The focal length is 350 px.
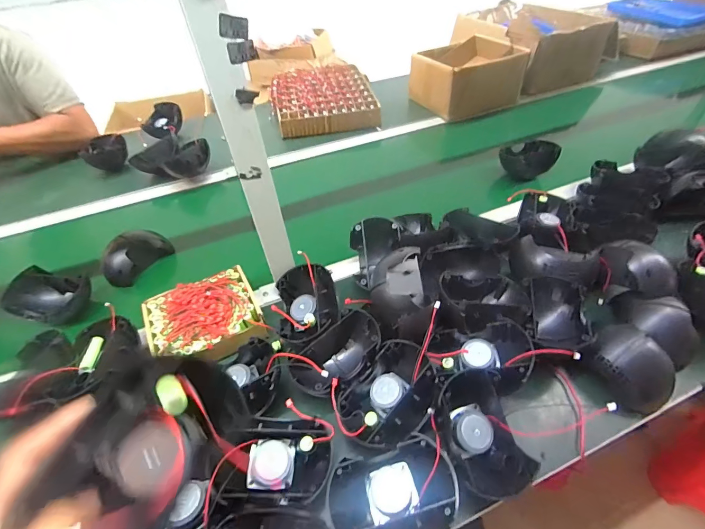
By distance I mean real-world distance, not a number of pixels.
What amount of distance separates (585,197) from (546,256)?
8.81 inches

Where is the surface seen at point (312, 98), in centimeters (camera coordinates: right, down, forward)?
(-12.9, -52.9, 112.4)

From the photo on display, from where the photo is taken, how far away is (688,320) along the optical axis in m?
0.485

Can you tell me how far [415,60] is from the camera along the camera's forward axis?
108.8 centimetres

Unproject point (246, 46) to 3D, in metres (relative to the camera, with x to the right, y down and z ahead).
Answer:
(-0.109, -0.225, 0.364)

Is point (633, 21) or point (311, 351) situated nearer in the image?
point (311, 351)

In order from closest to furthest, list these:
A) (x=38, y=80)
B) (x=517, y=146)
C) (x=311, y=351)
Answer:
(x=311, y=351), (x=517, y=146), (x=38, y=80)

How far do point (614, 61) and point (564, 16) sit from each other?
264 millimetres

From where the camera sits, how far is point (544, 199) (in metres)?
0.690

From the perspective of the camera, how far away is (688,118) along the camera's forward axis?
4.897 ft

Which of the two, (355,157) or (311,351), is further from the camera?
(355,157)

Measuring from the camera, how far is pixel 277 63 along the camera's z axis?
79.98 inches

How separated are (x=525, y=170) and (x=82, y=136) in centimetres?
122.4

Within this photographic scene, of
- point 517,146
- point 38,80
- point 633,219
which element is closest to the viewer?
point 633,219

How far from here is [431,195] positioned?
2.969 ft

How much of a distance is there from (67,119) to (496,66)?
1222 millimetres

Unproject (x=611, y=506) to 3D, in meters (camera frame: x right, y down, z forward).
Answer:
(0.692, 0.648, 0.942)

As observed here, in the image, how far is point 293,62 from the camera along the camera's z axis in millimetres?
2010

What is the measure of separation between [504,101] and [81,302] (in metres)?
1.220

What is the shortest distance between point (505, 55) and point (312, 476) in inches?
46.40

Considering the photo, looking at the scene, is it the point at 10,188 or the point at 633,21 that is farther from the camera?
the point at 633,21

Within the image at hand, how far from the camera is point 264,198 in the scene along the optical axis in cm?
48.5

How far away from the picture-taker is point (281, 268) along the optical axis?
57.6 centimetres
